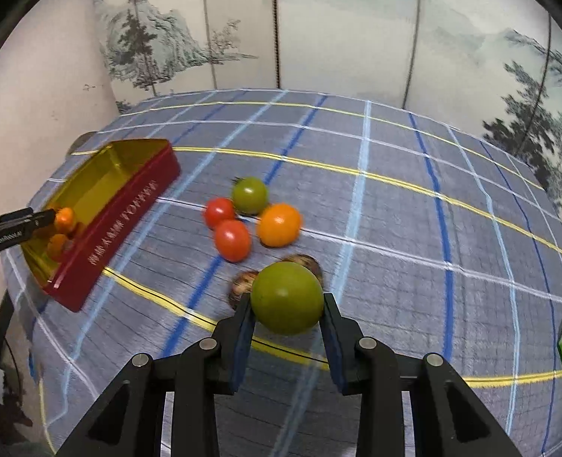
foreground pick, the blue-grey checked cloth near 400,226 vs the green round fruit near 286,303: The green round fruit.
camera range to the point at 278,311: 9.7 cm.
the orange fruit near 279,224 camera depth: 18.5 cm.
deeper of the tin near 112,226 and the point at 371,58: The point at 371,58.
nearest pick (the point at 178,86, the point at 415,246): The point at 415,246.
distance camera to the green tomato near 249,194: 20.8 cm.
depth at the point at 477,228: 20.7 cm.
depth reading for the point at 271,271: 10.6 cm.
